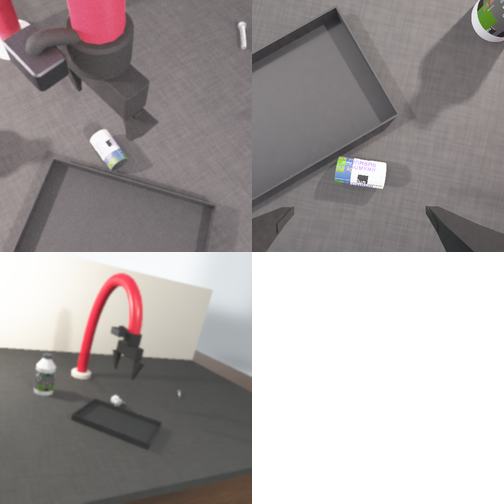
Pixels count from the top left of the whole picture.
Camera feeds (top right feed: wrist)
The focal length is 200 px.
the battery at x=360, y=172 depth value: 23.5 centimetres.
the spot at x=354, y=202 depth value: 26.7 centimetres.
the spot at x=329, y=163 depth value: 26.6 centimetres.
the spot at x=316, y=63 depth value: 26.3 centimetres.
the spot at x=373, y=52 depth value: 27.0 centimetres.
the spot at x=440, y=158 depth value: 27.3 centimetres.
